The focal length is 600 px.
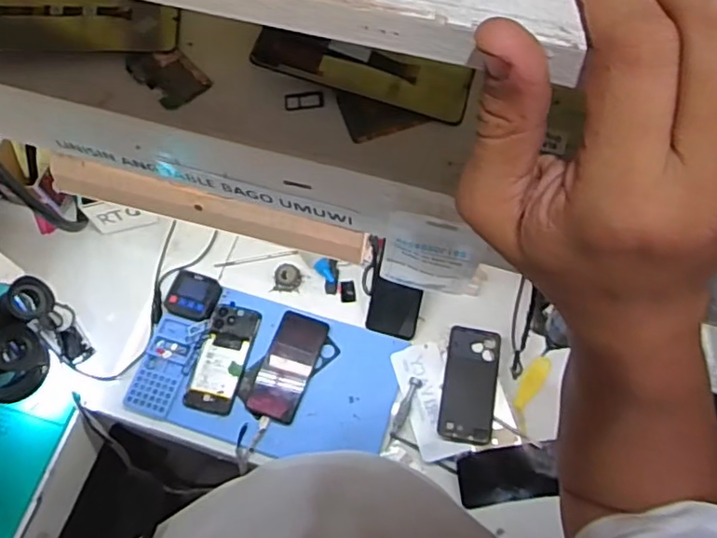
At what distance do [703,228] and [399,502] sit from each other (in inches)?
12.45

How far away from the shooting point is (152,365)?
908 mm

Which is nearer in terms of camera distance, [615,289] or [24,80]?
[615,289]

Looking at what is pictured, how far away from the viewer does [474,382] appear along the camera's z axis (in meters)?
0.883

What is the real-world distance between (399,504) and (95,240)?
2.603ft

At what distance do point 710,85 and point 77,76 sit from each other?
455 mm

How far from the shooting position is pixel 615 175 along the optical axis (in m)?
0.168

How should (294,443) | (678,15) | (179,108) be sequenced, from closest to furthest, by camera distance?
(678,15) < (179,108) < (294,443)

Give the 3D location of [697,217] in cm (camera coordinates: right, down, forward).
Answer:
(9.4, -1.4, 16.7)

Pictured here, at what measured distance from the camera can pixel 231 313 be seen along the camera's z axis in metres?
0.932

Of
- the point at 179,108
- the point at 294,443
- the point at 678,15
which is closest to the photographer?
the point at 678,15

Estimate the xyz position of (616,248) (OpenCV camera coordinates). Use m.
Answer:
(0.077, -0.006, 0.178)

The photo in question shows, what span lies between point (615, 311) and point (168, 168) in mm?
415

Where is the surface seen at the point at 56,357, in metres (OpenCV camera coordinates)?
(-0.468, 0.138, 0.927)

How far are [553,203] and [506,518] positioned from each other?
74.6 centimetres

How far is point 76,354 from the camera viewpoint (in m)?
0.934

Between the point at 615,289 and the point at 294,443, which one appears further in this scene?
the point at 294,443

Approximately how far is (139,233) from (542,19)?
92.2 cm

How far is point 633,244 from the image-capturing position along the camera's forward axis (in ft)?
0.573

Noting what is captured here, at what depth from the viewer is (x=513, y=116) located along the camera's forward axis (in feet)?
0.610

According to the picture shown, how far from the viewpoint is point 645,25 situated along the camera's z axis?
158 mm

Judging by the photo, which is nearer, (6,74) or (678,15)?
(678,15)

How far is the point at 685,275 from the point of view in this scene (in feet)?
0.654
